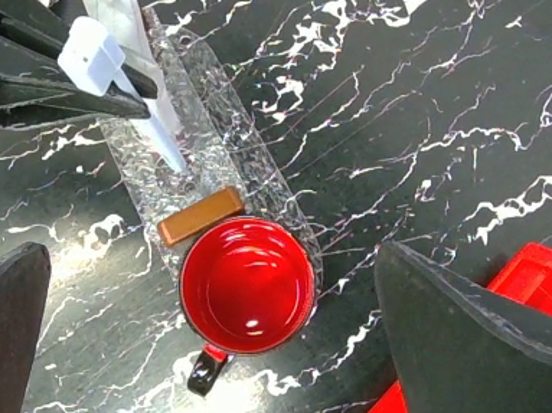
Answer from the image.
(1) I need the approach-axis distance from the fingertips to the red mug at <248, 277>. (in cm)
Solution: 12.3 centimeters
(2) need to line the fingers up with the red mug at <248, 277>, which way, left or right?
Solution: right
